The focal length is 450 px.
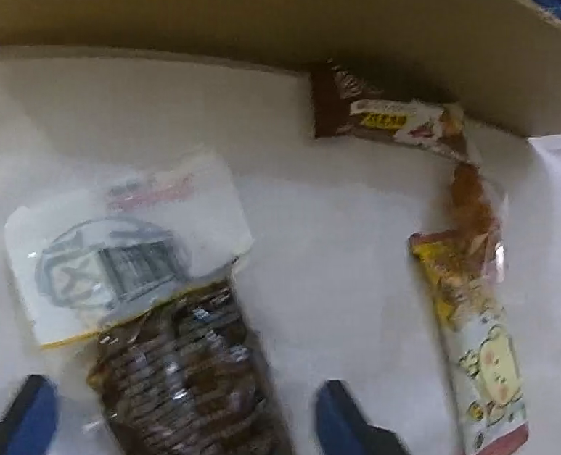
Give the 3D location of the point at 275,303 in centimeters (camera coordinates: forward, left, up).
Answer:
(13.6, 0.1, -2.3)

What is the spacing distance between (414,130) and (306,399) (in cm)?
10.9

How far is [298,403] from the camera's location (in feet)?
0.425

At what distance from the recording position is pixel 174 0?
0.377ft

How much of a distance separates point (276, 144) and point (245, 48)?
36 millimetres

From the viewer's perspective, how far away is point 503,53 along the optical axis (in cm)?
12.6

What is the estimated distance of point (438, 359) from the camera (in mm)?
151

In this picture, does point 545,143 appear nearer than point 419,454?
No

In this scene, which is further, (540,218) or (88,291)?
(540,218)

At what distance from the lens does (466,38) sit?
0.401ft

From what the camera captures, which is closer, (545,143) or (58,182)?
(58,182)

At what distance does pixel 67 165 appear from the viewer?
12.5 centimetres

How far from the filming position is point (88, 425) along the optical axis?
0.349 feet

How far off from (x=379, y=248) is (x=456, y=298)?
34mm

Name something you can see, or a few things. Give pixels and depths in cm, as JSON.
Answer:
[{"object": "brown chocolate bar", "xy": [385, 114], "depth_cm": 16.2}, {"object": "white barcode label", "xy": [140, 269], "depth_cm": 12.3}]

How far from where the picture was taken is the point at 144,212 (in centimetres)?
12.9

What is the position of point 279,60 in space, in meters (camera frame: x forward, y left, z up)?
(0.159, -0.002, 0.062)

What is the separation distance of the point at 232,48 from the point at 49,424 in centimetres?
13.3
